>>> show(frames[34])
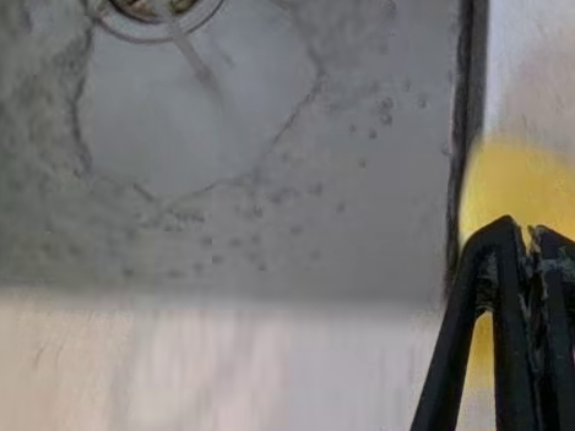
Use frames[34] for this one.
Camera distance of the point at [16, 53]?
The depth of the point at [16, 53] is 627mm.

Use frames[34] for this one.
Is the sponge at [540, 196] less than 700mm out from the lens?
Yep

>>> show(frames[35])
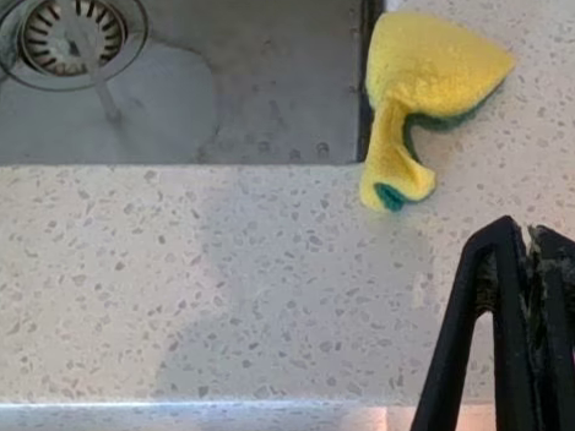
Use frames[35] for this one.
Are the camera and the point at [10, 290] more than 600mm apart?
Nope

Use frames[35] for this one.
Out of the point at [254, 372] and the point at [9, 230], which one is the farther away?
As for the point at [254, 372] and the point at [9, 230], the farther away is the point at [9, 230].

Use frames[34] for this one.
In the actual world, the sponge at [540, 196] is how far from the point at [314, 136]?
Taking depth into account, the sponge at [540, 196] and the point at [314, 136] are 282mm apart.

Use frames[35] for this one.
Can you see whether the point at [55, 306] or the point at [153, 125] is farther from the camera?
Between the point at [153, 125] and the point at [55, 306], the one that lies farther from the camera is the point at [153, 125].

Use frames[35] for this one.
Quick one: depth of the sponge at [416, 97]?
The camera's distance to the sponge at [416, 97] comes out to 276mm.

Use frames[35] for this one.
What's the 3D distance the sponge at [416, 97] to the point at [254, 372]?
From the sponge at [416, 97] to the point at [254, 372] it is 111mm.

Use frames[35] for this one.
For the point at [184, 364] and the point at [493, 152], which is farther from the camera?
In terms of distance to the camera, between the point at [184, 364] and the point at [493, 152] the larger belongs to the point at [493, 152].

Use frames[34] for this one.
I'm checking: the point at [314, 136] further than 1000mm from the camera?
Nope

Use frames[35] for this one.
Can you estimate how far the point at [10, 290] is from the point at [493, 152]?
The distance of the point at [493, 152] from the point at [10, 290] is about 165mm.

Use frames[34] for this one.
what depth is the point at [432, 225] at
The depth at the point at [432, 225] is 518mm.

